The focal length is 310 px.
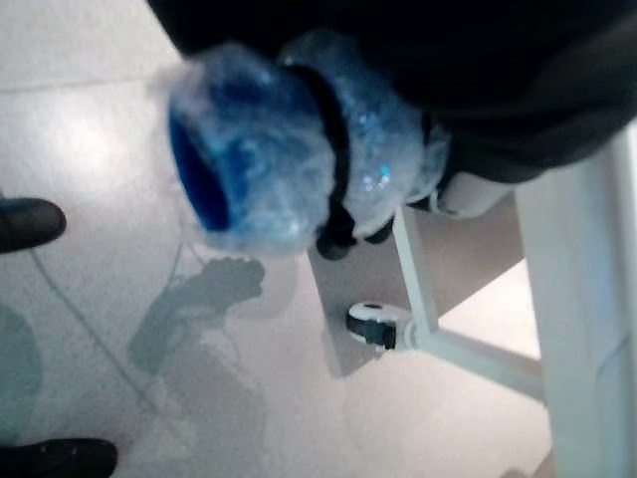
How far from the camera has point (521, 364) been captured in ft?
1.432

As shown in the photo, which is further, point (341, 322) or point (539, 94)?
point (341, 322)

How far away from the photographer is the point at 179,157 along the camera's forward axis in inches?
3.99

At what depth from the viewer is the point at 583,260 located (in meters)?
0.245

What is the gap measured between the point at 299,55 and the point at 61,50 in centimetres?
54.4

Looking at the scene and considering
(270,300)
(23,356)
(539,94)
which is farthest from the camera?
(270,300)

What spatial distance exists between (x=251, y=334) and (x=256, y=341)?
0.018m

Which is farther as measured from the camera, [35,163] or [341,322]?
[341,322]

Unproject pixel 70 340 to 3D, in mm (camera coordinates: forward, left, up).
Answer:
(453, 370, -119)

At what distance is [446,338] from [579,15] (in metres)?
0.531

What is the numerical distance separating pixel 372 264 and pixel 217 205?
649 mm

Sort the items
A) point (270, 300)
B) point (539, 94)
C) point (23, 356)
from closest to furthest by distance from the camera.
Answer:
point (539, 94) → point (23, 356) → point (270, 300)

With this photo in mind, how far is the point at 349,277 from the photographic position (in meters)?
0.703

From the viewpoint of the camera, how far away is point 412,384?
0.821m

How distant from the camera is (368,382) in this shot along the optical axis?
0.748 metres

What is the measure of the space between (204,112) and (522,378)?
0.501 metres

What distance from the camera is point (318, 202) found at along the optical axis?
0.367 feet

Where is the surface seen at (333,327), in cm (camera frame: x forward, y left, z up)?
(68.9, -1.9, -15.4)

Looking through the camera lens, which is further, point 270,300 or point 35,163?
point 270,300

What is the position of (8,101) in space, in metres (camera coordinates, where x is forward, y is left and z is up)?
(0.414, 0.430, 0.213)

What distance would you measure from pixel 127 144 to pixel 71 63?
5.11 inches

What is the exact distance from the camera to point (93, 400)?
0.472m

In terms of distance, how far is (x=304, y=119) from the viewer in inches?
4.13
